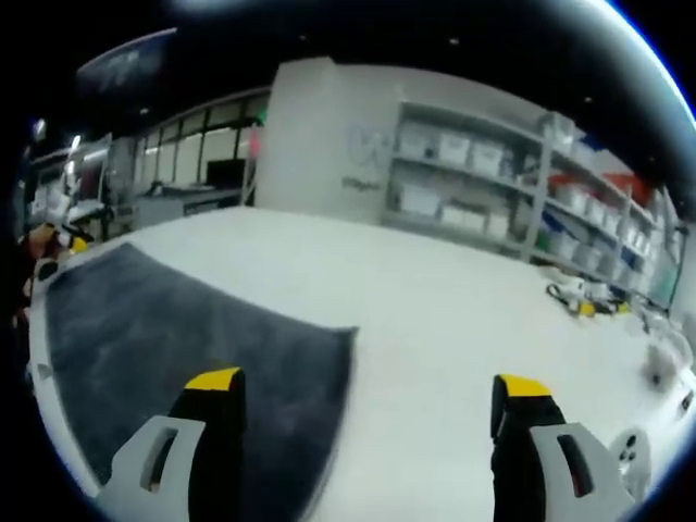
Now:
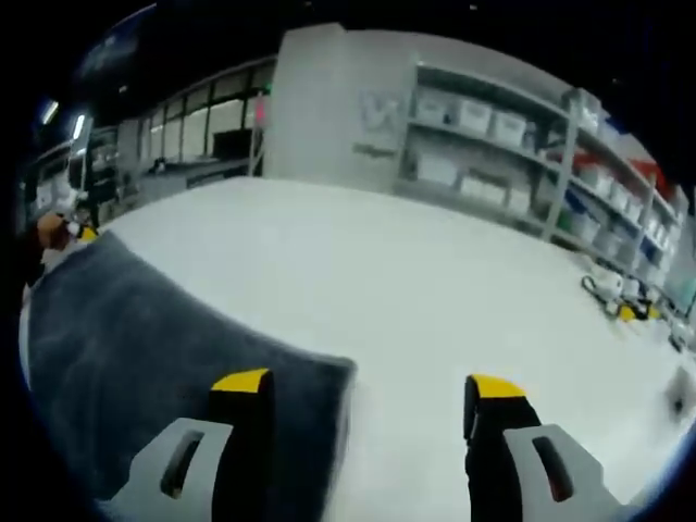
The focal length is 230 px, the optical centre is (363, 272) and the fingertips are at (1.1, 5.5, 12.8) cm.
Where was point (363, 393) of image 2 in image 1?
[368, 358]
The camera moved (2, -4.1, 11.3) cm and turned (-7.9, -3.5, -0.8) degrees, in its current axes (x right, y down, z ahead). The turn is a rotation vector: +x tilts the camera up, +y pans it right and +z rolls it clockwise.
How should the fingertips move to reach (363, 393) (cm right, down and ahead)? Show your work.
Same point in image 1: (368, 358)
Lens distortion: too large to triangulate
Depth by eye ≈ 15.8 cm
Right of the camera ≈ 0.0 cm
Down from the camera ≈ 9.2 cm
From the fingertips = (right, down, depth) − fingertips = (0.0, 9.2, 15.8) − (1.1, 5.5, 12.8) = (-1.1, 3.7, 3.0) cm
If I closed now, would that point be between the fingertips? no
